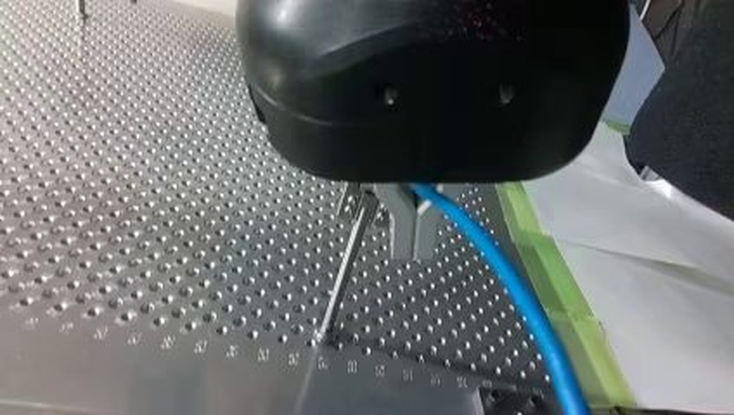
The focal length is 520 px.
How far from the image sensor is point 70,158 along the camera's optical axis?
1.488ft

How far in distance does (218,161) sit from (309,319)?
8.26 inches

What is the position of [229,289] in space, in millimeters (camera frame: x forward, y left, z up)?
(386, 105, -48)

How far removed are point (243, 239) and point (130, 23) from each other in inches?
18.14

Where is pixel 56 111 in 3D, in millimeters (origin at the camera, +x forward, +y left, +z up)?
(504, 303, 108)

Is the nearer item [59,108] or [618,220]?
[59,108]

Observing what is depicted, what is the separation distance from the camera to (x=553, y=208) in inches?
24.75

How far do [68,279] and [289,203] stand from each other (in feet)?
0.635

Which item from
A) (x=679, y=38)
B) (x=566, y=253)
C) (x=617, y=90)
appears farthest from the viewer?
(x=679, y=38)

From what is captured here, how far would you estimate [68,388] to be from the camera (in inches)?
11.52

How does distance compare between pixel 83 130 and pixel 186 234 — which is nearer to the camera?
pixel 186 234

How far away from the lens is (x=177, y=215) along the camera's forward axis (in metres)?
0.433

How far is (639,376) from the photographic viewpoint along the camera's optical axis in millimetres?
430

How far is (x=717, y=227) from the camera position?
2.463 ft

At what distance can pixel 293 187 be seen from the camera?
0.511 metres

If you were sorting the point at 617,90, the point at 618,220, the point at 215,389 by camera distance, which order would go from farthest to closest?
the point at 617,90, the point at 618,220, the point at 215,389

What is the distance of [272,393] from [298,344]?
42 mm

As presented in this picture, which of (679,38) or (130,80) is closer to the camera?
(130,80)

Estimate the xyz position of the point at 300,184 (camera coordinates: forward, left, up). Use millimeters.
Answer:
(523, 72, 40)

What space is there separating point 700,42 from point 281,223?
751 millimetres

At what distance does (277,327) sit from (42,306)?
0.480 ft

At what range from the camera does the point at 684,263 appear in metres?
0.606

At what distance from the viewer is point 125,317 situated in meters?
0.342
